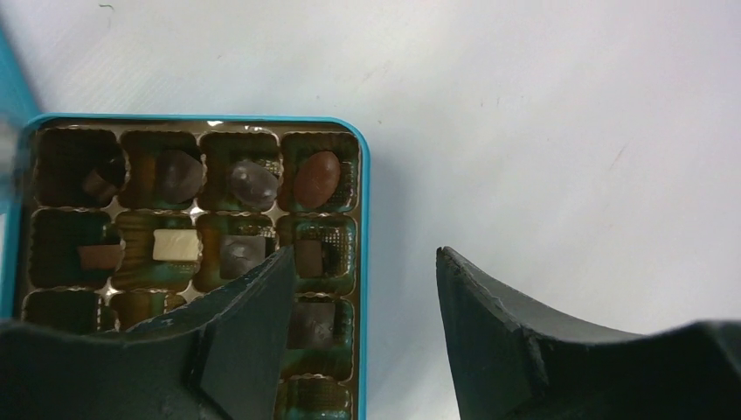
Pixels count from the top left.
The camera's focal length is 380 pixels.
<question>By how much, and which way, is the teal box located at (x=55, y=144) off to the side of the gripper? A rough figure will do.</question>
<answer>Left: 17 cm</answer>
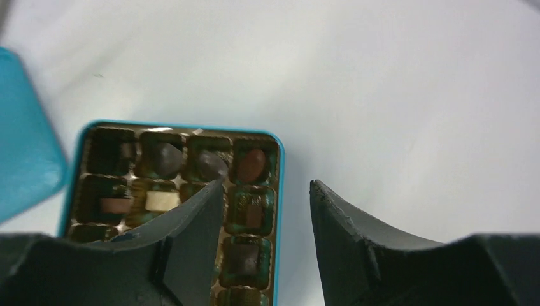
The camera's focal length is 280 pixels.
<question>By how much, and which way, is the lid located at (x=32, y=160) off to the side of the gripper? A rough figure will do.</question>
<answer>Left: 25 cm</answer>
